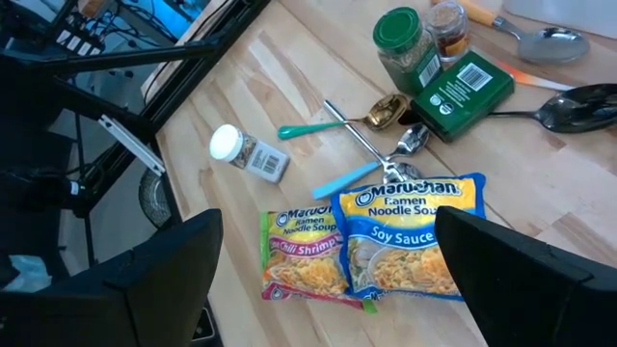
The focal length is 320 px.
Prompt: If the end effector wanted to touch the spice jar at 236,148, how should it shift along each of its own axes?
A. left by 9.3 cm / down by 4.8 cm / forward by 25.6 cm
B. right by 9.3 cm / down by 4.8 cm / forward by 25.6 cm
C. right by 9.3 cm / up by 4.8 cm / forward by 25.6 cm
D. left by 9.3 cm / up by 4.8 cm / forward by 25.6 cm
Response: A.

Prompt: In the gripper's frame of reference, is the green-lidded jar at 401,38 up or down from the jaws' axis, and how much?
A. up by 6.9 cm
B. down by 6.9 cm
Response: A.

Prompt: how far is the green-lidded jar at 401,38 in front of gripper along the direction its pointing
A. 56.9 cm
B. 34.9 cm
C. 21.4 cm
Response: C.

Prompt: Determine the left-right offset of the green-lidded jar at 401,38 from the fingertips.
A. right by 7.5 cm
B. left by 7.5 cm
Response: A.

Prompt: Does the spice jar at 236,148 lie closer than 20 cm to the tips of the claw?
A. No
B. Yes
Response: A.

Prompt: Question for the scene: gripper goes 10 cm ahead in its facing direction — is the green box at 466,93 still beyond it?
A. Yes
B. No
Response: A.

